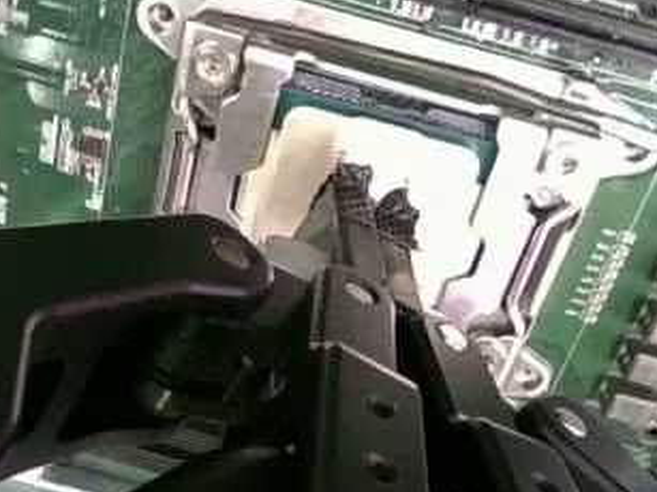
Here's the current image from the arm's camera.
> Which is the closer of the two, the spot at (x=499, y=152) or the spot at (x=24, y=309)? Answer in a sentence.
That's the spot at (x=24, y=309).
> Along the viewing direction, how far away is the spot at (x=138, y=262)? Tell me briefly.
10.0 cm, roughly.
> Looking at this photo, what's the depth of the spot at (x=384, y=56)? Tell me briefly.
Approximately 16.0 cm.
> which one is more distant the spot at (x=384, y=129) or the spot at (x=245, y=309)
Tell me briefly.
The spot at (x=384, y=129), by depth.
